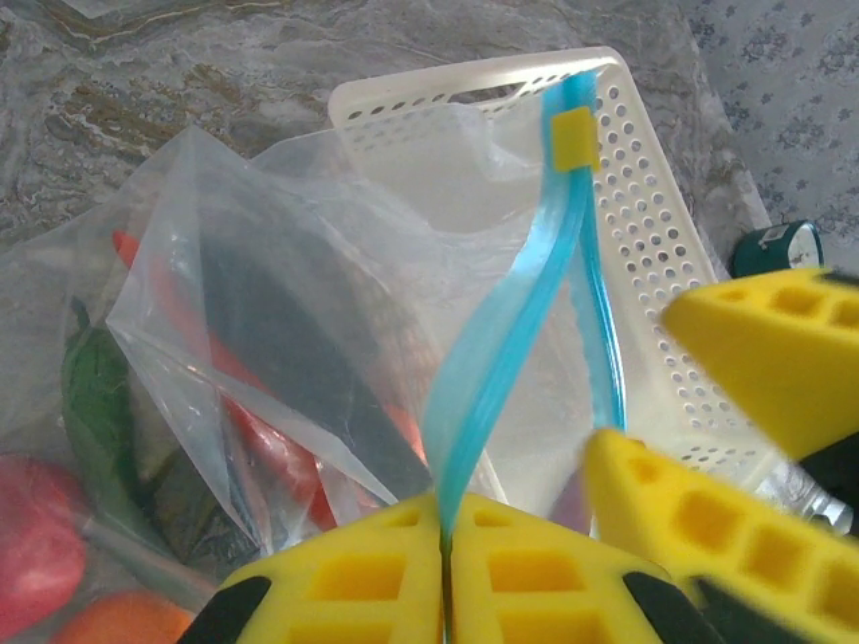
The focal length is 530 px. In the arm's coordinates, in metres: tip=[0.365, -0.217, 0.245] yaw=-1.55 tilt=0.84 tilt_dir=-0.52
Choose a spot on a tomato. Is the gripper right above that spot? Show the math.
Tomato: at (34, 537)
Going straight down, the gripper lands at: (248, 478)
Gap right in the image ≈ -0.084 m
Gap up in the image ≈ -0.021 m
Image right, in the arm's axes = (cos(yaw), sin(yaw)) = (cos(-1.55), sin(-1.55)) = (0.021, -1.000)
Image up, in the arm's axes = (-sin(yaw), cos(yaw)) = (1.000, 0.021)
Move = gap right · image right + gap up · image up = -0.084 · (0.021, -1.000) + (-0.021) · (1.000, 0.021) = (-0.023, 0.084) m
Target = tip + move = (0.365, -0.217) + (-0.023, 0.084) = (0.342, -0.133) m
Length of the move = √((-0.023)² + 0.084²) = 0.087 m
Lined up (within 0.02 m)? 0.087 ≥ 0.02, so no
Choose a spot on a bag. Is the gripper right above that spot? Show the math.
Bag: at (255, 269)
Going straight down, the gripper lands at: (248, 478)
Gap right in the image ≈ -0.004 m
Gap up in the image ≈ 0.114 m
Image right, in the arm's axes = (cos(yaw), sin(yaw)) = (cos(-1.55), sin(-1.55)) = (0.021, -1.000)
Image up, in the arm's axes = (-sin(yaw), cos(yaw)) = (1.000, 0.021)
Move = gap right · image right + gap up · image up = -0.004 · (0.021, -1.000) + 0.114 · (1.000, 0.021) = (0.114, 0.006) m
Target = tip + move = (0.365, -0.217) + (0.114, 0.006) = (0.479, -0.211) m
Length of the move = √(0.114² + 0.006²) = 0.114 m
Lined up (within 0.02 m)? 0.114 ≥ 0.02, so no
